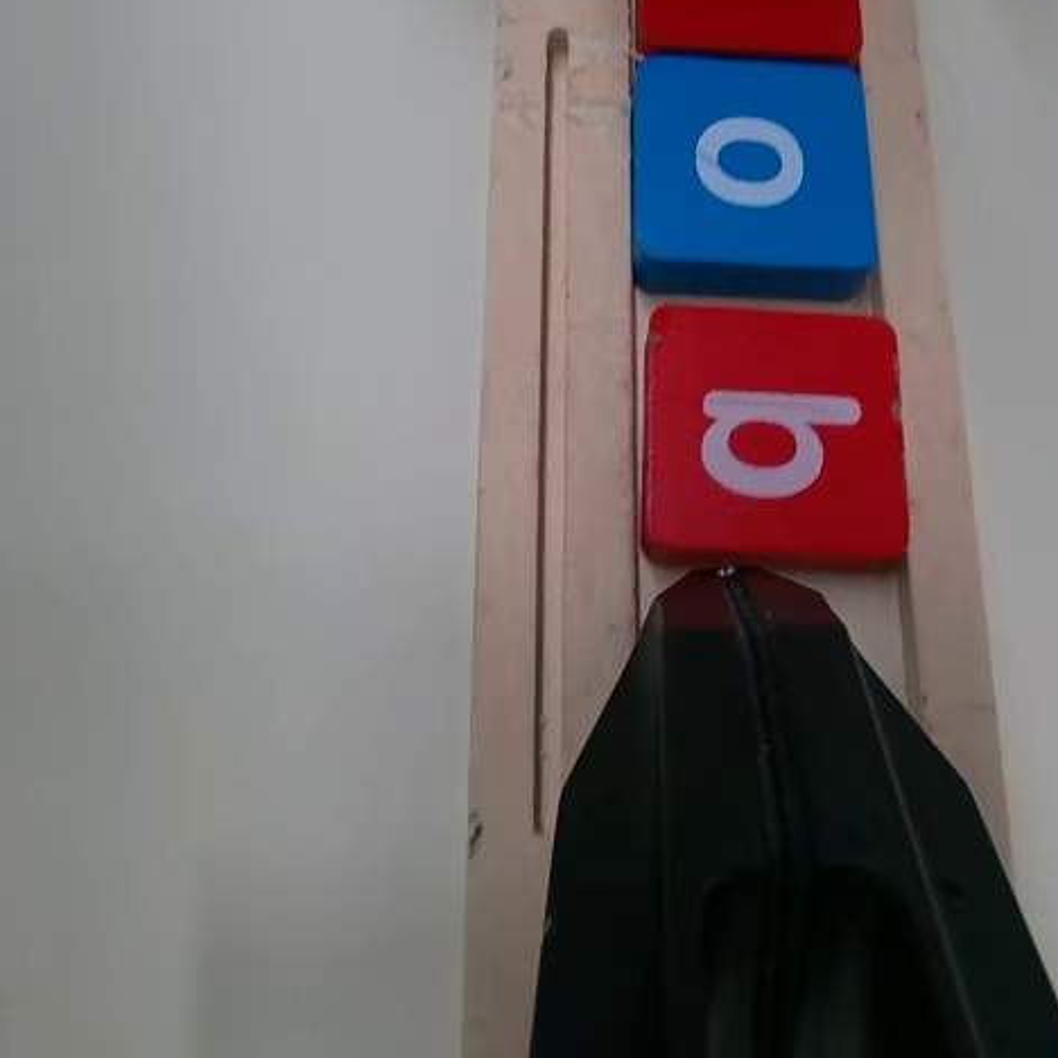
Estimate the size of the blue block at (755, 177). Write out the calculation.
True size ≈ 2.9 cm
Edge pixels: (634, 177), (871, 177)
Apparent size = 871 - 634 = 237 px
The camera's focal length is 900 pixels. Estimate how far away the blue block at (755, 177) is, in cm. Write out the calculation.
Depth = focal length × true size / apparent size = 900 × 2.9 / 237 = 11.0 cm
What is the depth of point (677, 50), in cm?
11.0
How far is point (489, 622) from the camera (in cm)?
9.6
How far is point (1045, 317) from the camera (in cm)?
11.6
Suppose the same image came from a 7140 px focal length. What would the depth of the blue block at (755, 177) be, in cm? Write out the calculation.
Depth = focal length × true size / apparent size = 7140 × 2.9 / 237 = 87.4 cm
